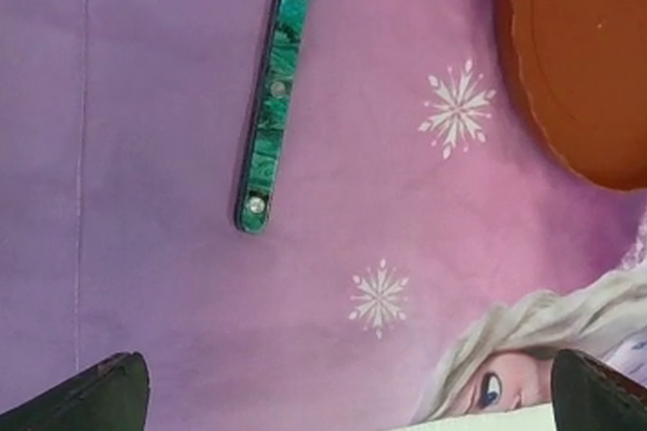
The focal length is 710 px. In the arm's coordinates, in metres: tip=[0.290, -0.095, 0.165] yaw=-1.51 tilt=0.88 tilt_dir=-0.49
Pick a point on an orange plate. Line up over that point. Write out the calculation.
Orange plate: at (613, 11)
Spot straight below the gripper: (152, 280)
Offset right in the picture ≈ 0.242 m
Offset up in the picture ≈ 0.121 m
Picture right, in the arm's axes = (cos(yaw), sin(yaw)) = (cos(-1.51), sin(-1.51)) = (0.061, -0.998)
Picture up, in the arm's axes = (-sin(yaw), cos(yaw)) = (0.998, 0.061)
Move = offset right × picture right + offset up × picture up = 0.242 × (0.061, -0.998) + 0.121 × (0.998, 0.061) = (0.136, -0.234) m
New position = tip + move = (0.290, -0.095) + (0.136, -0.234) = (0.426, -0.329) m
Distance to move = √(0.136² + (-0.234)²) = 0.271 m
Lined up before the move (within 0.02 m)? 0.271 ≥ 0.02, so no
